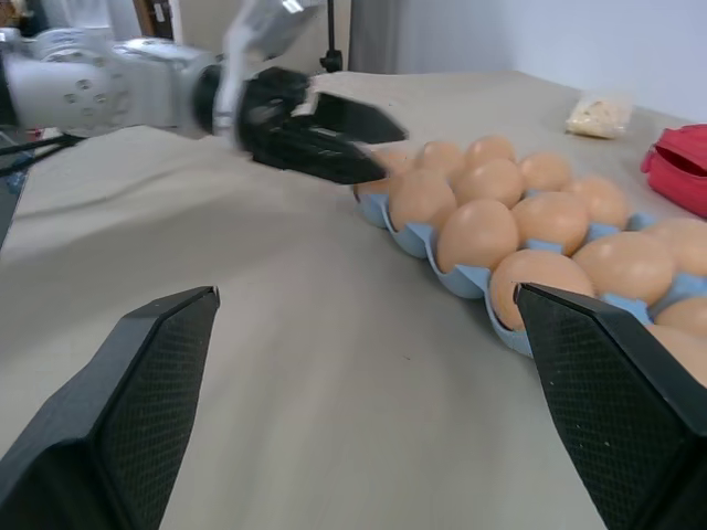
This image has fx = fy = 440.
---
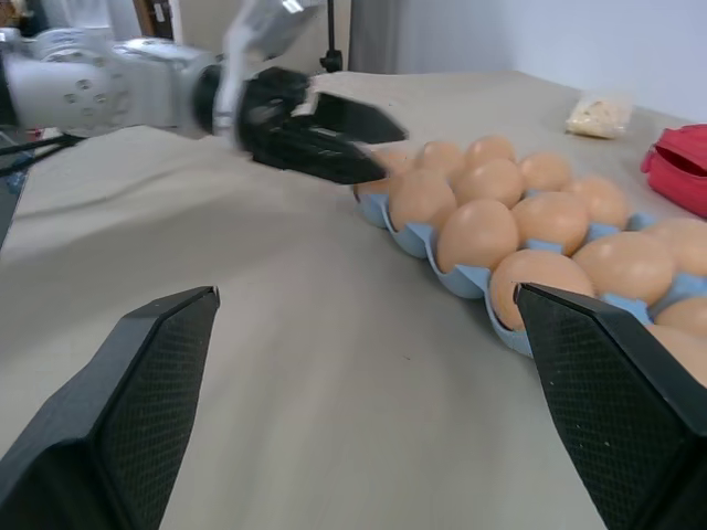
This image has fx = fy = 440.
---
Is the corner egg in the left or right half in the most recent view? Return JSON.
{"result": "right"}
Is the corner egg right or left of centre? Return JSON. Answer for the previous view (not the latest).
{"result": "right"}
